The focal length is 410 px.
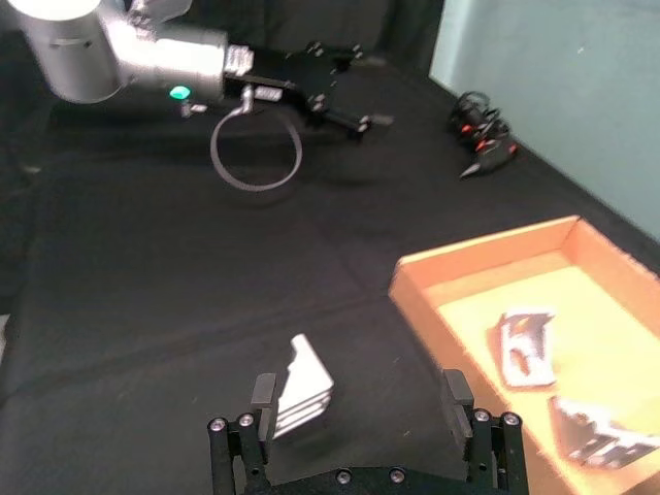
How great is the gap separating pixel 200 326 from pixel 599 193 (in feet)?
2.601

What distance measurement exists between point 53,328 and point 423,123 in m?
0.509

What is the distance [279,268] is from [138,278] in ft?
0.368

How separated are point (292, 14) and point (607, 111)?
0.621 metres

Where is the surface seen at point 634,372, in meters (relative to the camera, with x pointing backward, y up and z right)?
(-0.308, -0.095, 0.234)

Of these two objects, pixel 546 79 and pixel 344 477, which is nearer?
pixel 344 477

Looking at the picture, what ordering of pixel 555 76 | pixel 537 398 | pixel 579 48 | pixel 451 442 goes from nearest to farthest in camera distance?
pixel 451 442
pixel 537 398
pixel 579 48
pixel 555 76

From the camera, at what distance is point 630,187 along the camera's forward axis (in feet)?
2.355

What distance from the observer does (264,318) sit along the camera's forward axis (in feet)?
1.006

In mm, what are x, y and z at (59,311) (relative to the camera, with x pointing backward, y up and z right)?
(-290, -46, -194)

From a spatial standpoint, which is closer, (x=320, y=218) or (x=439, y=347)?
(x=439, y=347)

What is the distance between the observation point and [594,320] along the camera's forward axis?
1.124 ft

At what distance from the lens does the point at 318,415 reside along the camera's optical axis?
256 mm

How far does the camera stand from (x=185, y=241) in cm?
35.6

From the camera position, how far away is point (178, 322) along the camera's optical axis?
0.296 meters

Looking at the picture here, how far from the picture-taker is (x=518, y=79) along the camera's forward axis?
89.9 cm

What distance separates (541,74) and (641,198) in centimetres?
32.6

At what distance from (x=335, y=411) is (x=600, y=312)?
25.3 centimetres

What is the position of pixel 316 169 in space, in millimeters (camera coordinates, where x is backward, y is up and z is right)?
(-463, 90, -15)

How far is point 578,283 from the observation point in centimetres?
37.4

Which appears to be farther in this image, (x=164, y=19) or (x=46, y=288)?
(x=164, y=19)

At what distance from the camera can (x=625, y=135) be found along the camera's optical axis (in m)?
0.710

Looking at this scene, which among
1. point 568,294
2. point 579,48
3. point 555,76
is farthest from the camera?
point 555,76
